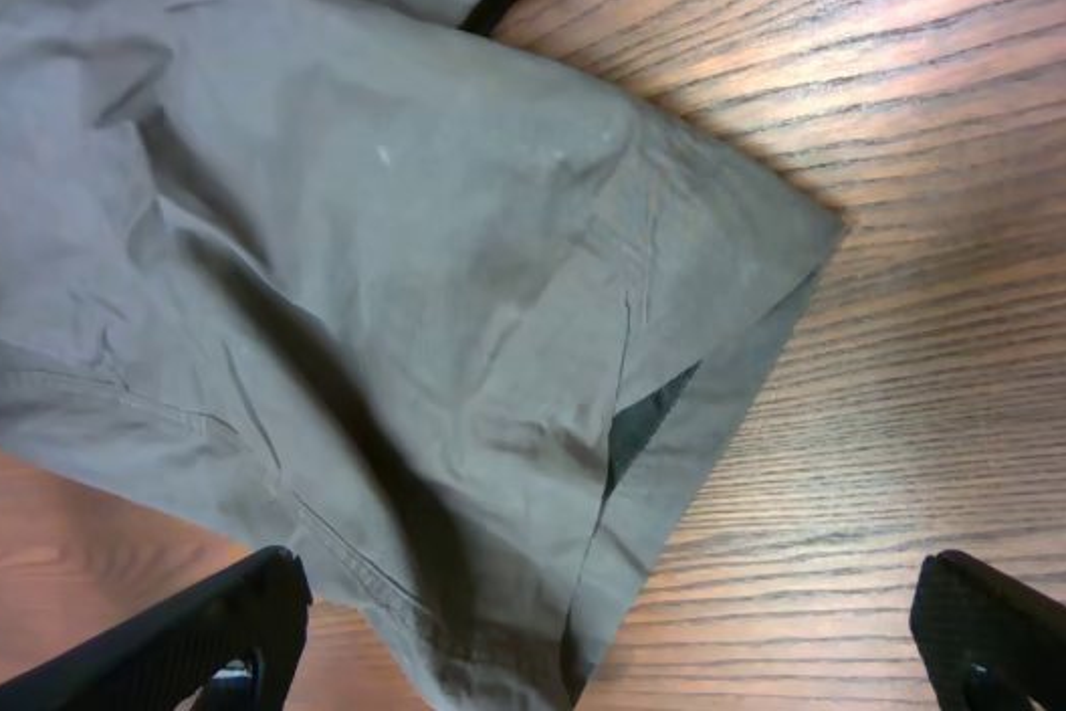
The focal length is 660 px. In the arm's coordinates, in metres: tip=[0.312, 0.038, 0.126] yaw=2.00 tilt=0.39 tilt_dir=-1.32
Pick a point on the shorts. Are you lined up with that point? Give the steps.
Shorts: pixel (374, 287)
Where the gripper would land: (768, 316)
Offset right in the picture ≈ -0.148 m
Offset up in the picture ≈ -0.003 m
Picture right, in the arm's axes = (cos(yaw), sin(yaw)) = (cos(2.00), sin(2.00)) = (-0.416, 0.909)
Picture up, in the arm's axes = (-sin(yaw), cos(yaw)) = (-0.909, -0.416)
Move = offset right × picture right + offset up × picture up = -0.148 × (-0.416, 0.909) + (-0.003) × (-0.909, -0.416) = (0.064, -0.133) m
Goal = tip + move = (0.312, 0.038) + (0.064, -0.133) = (0.376, -0.095) m
Distance to move = √(0.064² + (-0.133)²) = 0.148 m
Lined up (within 0.02 m)? 0.148 ≥ 0.02, so no
